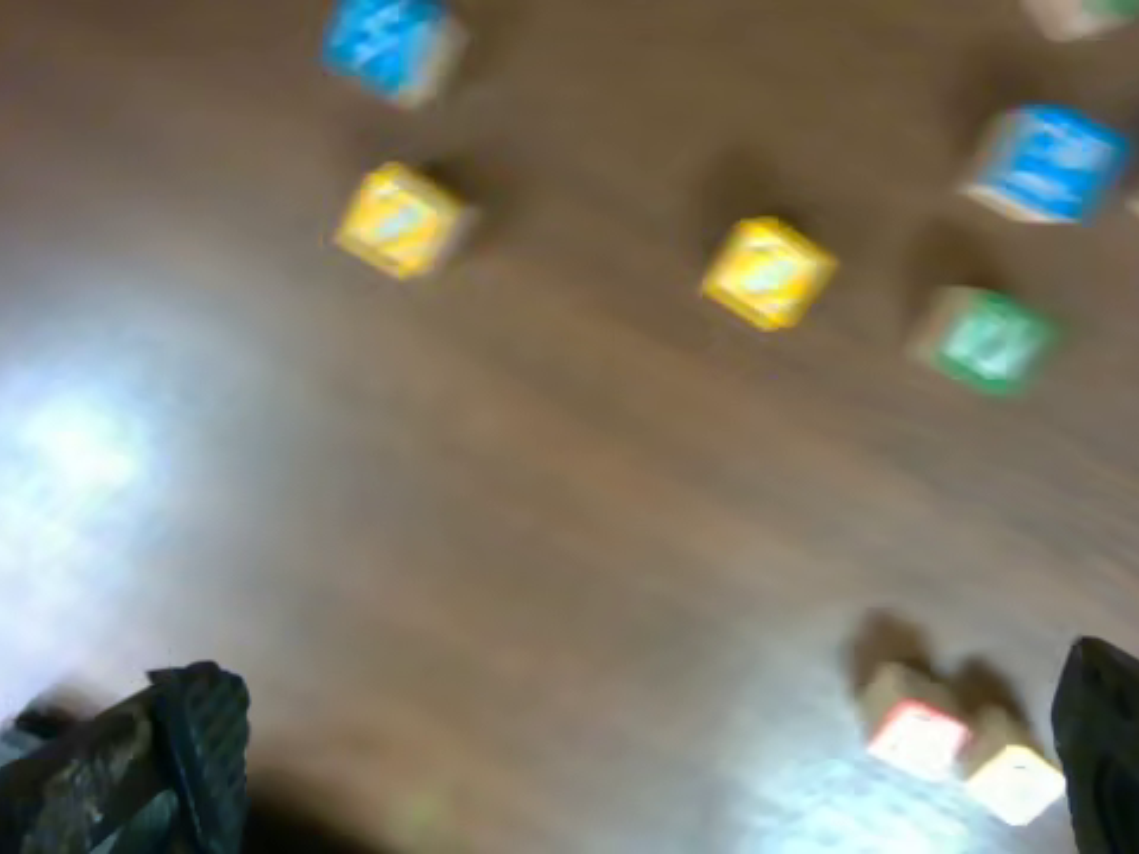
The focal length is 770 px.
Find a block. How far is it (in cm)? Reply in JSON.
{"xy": [983, 340], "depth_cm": 27.5}
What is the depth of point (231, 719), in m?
0.08
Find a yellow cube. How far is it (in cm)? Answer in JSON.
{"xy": [765, 281], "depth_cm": 27.8}
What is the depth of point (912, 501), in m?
0.32
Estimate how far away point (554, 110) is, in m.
0.30
